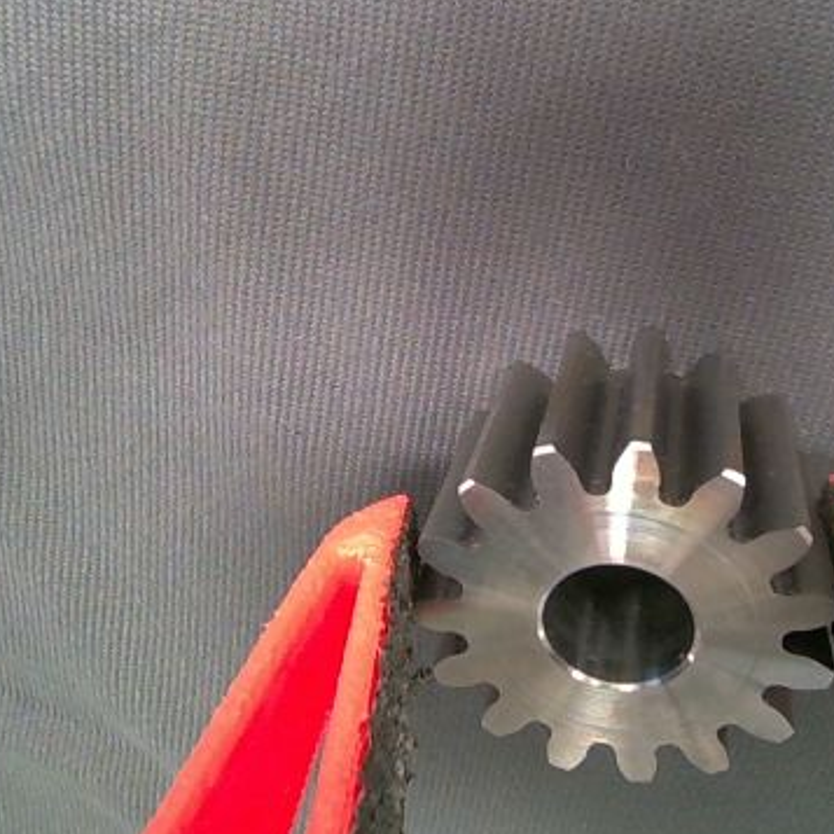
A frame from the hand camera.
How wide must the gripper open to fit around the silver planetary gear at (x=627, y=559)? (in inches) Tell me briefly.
About 1.5 inches across.
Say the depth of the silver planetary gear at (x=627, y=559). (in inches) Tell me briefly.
Depth: 3.2 inches.
